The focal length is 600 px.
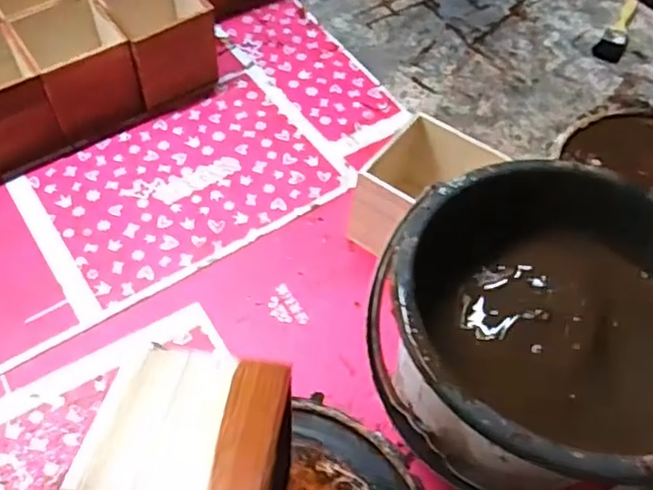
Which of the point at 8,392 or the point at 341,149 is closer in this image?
the point at 8,392

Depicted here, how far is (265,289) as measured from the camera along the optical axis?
0.72 meters

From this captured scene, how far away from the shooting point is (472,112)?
92.1 cm

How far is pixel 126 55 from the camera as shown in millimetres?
787

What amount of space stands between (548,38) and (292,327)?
2.141ft

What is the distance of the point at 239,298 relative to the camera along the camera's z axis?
0.71 m

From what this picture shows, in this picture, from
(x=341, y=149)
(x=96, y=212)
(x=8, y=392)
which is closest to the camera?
(x=8, y=392)

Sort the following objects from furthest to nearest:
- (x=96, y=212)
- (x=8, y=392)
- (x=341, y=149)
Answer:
1. (x=341, y=149)
2. (x=96, y=212)
3. (x=8, y=392)

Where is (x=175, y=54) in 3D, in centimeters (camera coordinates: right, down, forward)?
(-21.5, -26.3, 82.3)

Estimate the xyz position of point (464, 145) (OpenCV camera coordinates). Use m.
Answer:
(0.154, -0.114, 0.734)

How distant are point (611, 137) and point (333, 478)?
0.61 m

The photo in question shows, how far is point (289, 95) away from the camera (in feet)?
2.99

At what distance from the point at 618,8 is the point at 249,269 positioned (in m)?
0.77

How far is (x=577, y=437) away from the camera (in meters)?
0.55

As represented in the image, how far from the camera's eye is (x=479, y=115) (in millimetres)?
919

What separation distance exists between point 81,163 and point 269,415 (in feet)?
1.83

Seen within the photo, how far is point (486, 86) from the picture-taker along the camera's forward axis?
953 mm

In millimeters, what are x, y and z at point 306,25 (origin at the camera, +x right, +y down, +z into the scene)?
(-42, -355, 1001)

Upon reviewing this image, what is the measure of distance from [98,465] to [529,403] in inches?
15.71

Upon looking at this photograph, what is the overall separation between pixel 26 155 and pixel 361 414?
56.9 centimetres

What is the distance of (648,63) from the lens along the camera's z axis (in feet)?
3.22

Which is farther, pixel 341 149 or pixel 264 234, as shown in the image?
pixel 341 149
